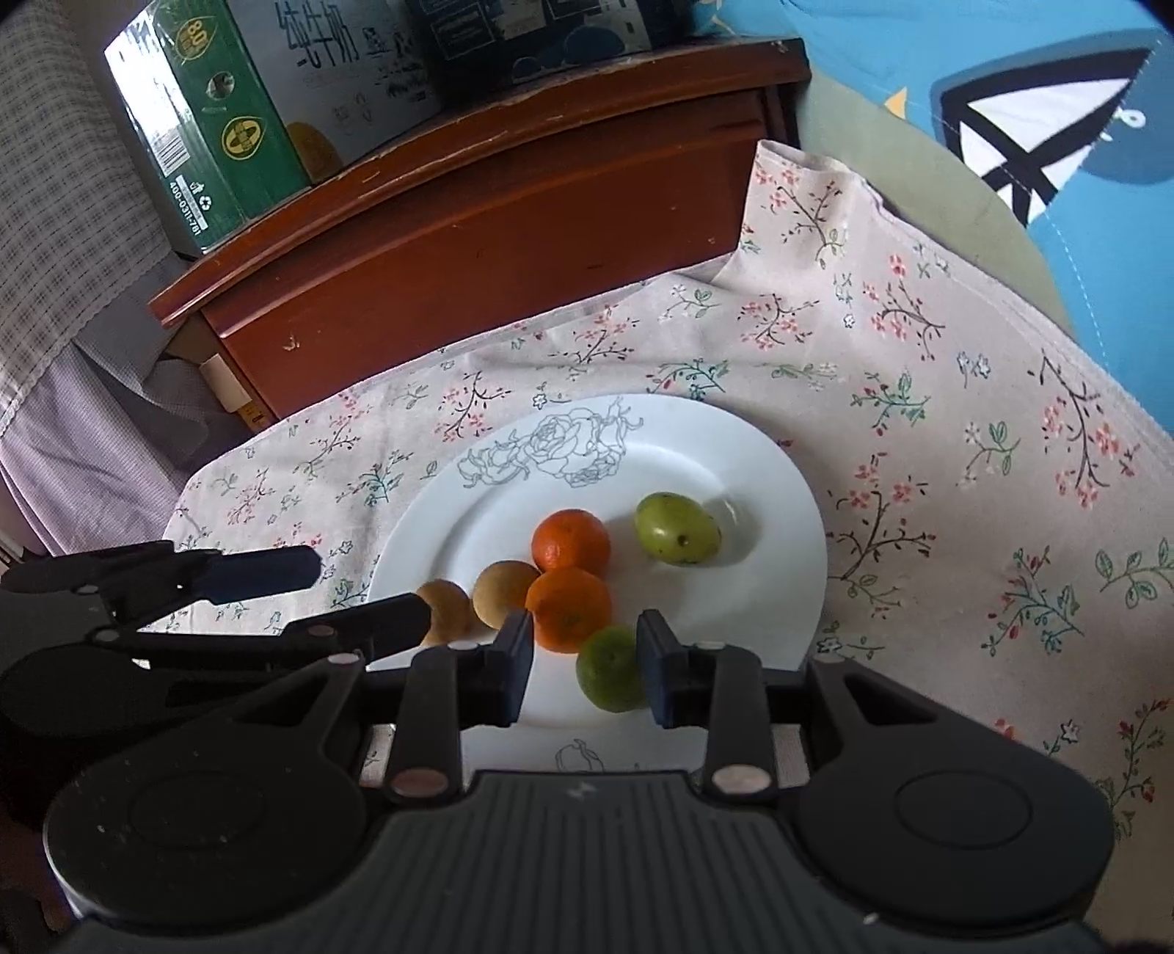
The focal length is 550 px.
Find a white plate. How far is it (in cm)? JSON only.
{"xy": [771, 470], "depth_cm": 22.7}
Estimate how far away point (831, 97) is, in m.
0.224
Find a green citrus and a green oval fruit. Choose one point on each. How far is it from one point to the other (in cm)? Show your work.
Green citrus: pixel (611, 668), depth ≈ 17.0 cm
Green oval fruit: pixel (677, 529), depth ≈ 20.4 cm
Difference across the image ≈ 5.1 cm
Depth difference = 20.4 - 17.0 = 3.4 cm
Total distance = sqrt(difference across the image^2 + depth difference^2) = sqrt(5.1^2 + 3.4^2) = 6.1 cm
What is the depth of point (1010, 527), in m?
0.167
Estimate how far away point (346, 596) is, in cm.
27.4
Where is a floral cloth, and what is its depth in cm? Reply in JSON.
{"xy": [954, 382], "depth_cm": 20.0}
